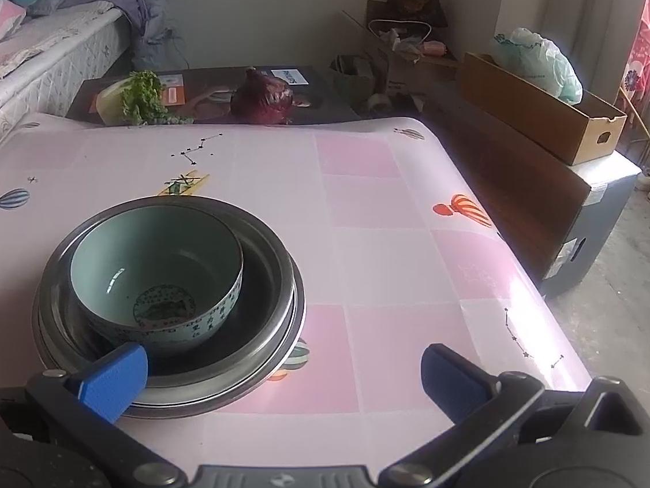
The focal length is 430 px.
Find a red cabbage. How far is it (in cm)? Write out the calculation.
Pixel: (265, 97)
Edges: (234, 91), (290, 110)
Size in pixels = √((290 - 234)² + (110 - 91)²) = 59 px
Physical size ≈ 9.4 cm
Depth = focal length × physical size / size in pixels = 430 × 9.4 / 59 = 68.5 cm
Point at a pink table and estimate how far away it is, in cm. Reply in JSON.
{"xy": [392, 264], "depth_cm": 38.0}
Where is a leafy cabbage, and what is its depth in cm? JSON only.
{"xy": [138, 97], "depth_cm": 61.6}
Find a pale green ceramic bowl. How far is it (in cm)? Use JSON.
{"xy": [159, 279], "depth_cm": 31.1}
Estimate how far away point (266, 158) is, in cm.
51.0
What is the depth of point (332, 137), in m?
0.564
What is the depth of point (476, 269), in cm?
38.1
